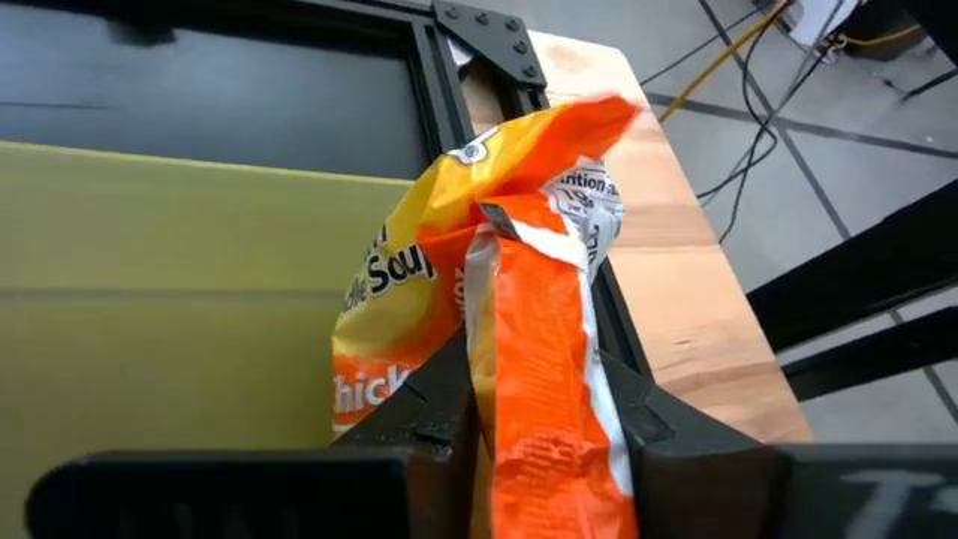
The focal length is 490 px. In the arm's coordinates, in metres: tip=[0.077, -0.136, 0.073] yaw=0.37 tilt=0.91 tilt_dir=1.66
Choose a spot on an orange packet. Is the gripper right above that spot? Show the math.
Orange packet: pixel (509, 255)
Going straight down, the gripper lands at: (424, 423)
Error right in the image ≈ -0.017 m, after correcting for the viewing angle (in raw pixels, the point is right of the landing spot)
Error up in the image ≈ 0.004 m
Image right, in the arm's axes = (cos(yaw), sin(yaw)) = (cos(0.37), sin(0.37)) = (0.932, 0.362)
Image up, in the arm's axes = (-sin(yaw), cos(yaw)) = (-0.362, 0.932)
Move = error right · image right + error up · image up = -0.017 · (0.932, 0.362) + 0.004 · (-0.362, 0.932) = (-0.017, -0.002) m
New position = tip + move = (0.077, -0.136) + (-0.017, -0.002) = (0.060, -0.138) m
Length of the move = √((-0.017)² + (-0.002)²) = 0.017 m
Lined up (within 0.02 m)? 0.017 < 0.02, so yes
